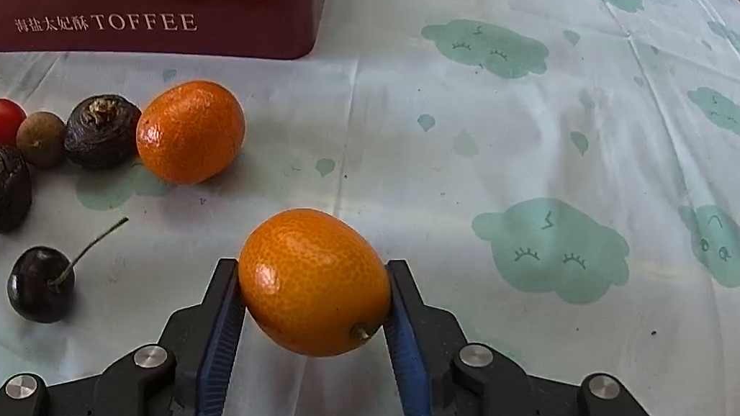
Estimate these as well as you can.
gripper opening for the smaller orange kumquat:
40 mm
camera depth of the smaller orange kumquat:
98 mm
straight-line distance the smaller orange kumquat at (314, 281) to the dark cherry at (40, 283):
97 mm
